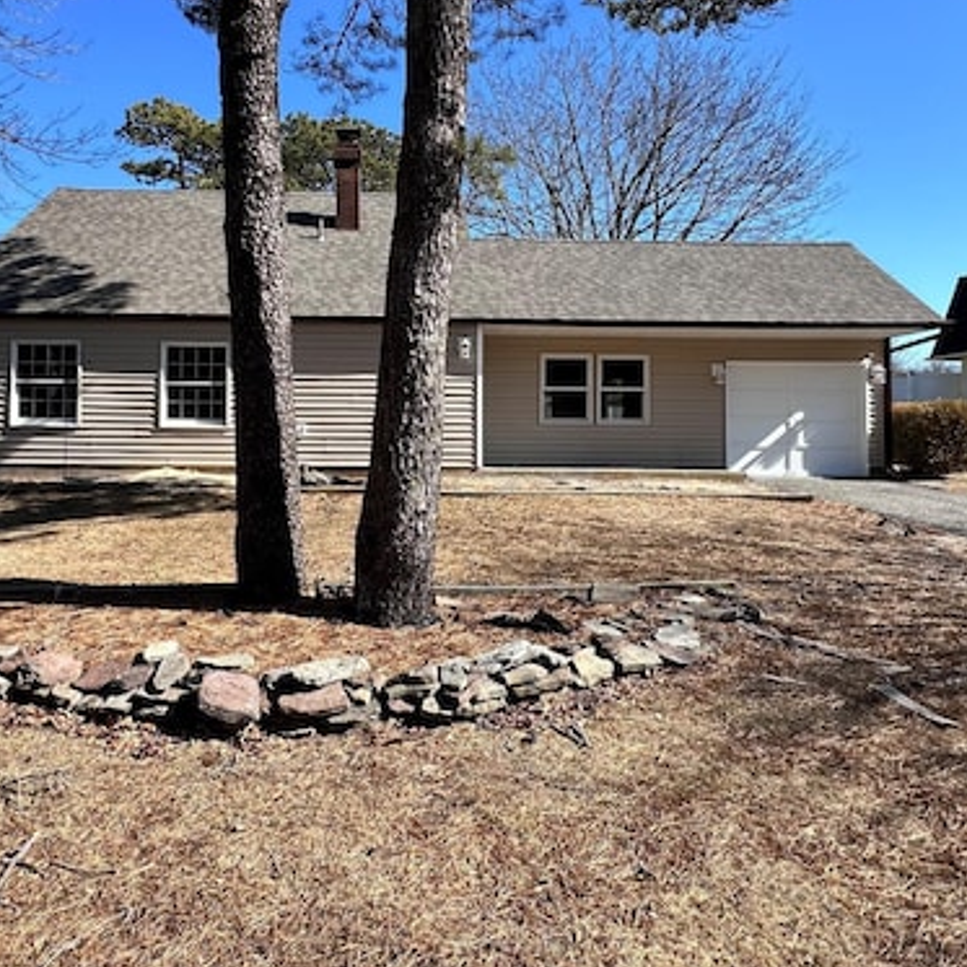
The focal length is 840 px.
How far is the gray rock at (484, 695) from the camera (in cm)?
387.9
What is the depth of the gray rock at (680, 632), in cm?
475.4
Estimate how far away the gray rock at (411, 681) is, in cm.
390.8
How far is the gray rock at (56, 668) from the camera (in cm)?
414.8
